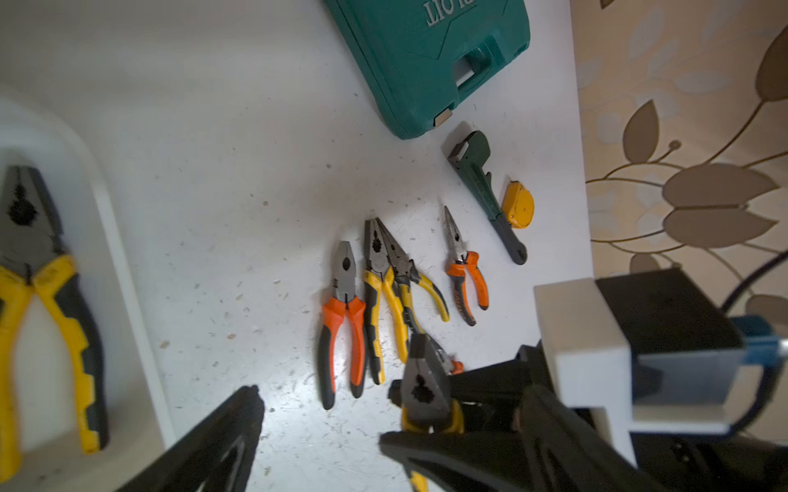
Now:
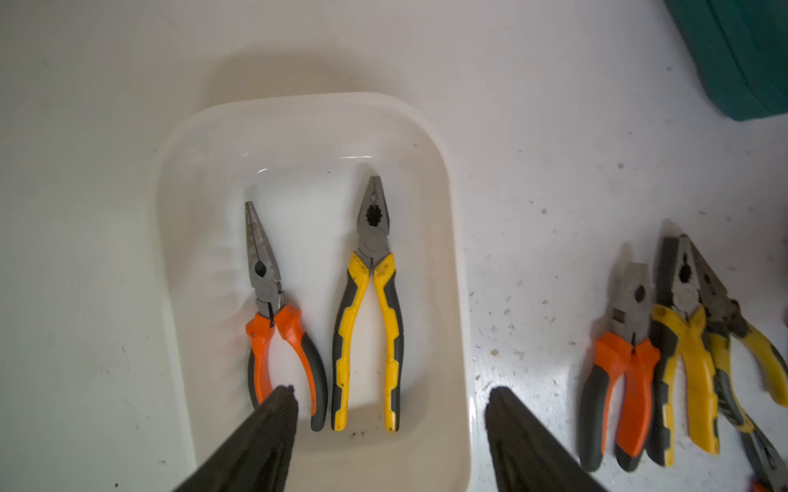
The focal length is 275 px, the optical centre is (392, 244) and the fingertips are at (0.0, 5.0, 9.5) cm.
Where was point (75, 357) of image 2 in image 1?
out of view
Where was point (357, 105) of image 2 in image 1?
out of view
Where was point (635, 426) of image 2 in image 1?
[357, 363]
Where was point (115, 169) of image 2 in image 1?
out of view
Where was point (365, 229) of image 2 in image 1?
[10, 230]
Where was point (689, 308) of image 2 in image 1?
[382, 269]
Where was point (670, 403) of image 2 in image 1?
[378, 338]
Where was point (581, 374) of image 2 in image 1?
[316, 335]
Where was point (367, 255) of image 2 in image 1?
[19, 261]
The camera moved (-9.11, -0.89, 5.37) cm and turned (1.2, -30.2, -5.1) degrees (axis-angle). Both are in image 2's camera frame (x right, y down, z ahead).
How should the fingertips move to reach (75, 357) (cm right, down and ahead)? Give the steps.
Same point in image 1: out of view, so can't triangulate
Estimated depth: about 20.9 cm
Right of the camera: about -24.1 cm
Down from the camera: about 8.1 cm
From the fingertips = (right, down, depth) - fingertips = (-24.1, 8.1, 20.9) - (0.0, 5.0, 9.5) = (-24.1, 3.1, 11.4) cm
If I closed now, would that point be between the fingertips? no
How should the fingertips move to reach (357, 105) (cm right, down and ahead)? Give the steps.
Same point in image 1: out of view, so can't triangulate
Estimated depth: about 14.3 cm
Right of the camera: about -1.8 cm
Down from the camera: about -6.7 cm
From the fingertips = (right, down, depth) - fingertips = (-1.8, -6.7, 14.3) - (0.0, 5.0, 9.5) = (-1.8, -11.7, 4.8) cm
If I closed now, would that point be between the fingertips? no
